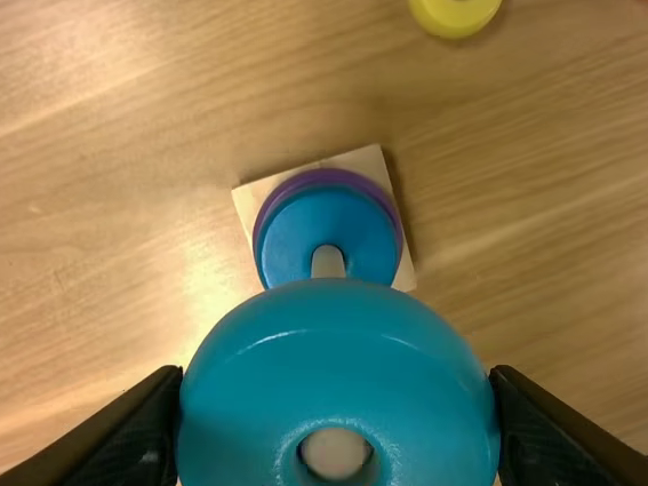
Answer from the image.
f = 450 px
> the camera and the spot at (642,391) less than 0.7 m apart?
Yes
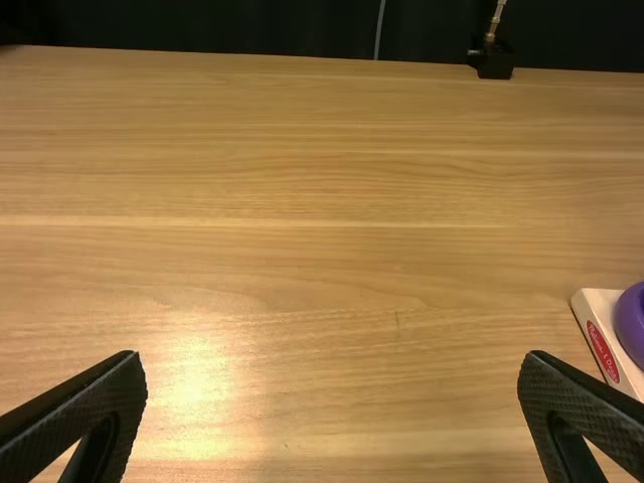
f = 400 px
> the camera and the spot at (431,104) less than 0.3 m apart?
No
